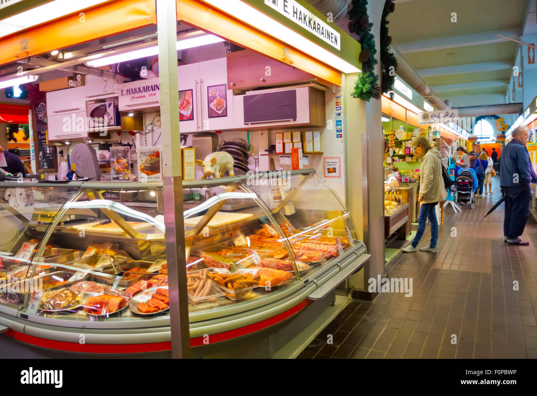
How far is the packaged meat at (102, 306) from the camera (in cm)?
250.6
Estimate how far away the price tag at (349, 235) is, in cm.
437.1
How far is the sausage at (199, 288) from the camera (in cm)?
273.8
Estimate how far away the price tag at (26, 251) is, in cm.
324.4
